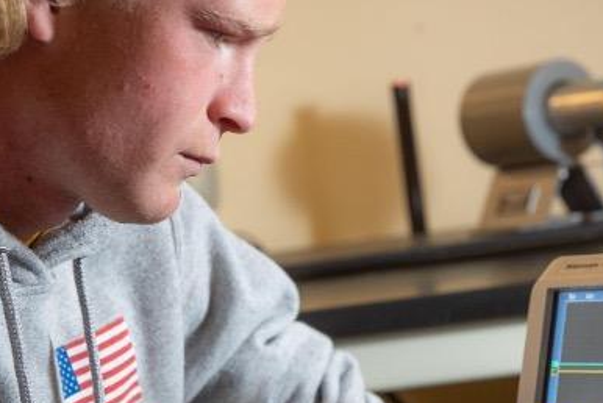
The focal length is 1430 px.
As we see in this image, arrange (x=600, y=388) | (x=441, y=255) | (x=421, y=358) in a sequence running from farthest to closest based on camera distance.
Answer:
(x=441, y=255)
(x=421, y=358)
(x=600, y=388)

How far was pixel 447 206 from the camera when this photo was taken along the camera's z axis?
8.44ft

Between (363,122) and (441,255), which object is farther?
(363,122)

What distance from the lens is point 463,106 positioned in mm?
2265

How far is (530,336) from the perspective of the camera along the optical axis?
45.6 inches

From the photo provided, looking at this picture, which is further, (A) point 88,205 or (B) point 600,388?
(A) point 88,205

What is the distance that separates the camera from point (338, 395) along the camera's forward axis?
4.77 feet

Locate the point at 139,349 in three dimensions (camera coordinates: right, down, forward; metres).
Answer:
(-0.16, 0.14, 1.38)

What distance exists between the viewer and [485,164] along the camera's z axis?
2.38 metres

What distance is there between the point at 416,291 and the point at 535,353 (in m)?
0.54

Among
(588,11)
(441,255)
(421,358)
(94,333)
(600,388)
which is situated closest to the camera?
(600,388)

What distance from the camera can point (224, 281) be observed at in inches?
58.4

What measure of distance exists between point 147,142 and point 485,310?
535 mm

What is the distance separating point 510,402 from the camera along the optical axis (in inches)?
83.6

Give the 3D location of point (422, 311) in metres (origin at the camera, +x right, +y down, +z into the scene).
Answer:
(0.14, 0.13, 1.64)

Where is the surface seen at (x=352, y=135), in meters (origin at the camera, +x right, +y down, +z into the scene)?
(0.09, -0.12, 2.58)

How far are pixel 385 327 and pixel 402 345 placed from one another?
0.03m

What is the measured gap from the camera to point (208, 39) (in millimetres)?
1261

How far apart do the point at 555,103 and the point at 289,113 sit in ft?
1.98

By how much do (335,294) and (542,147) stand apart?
19.4 inches

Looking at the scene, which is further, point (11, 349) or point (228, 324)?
point (228, 324)

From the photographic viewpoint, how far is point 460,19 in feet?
8.39

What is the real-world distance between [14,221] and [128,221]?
0.36ft
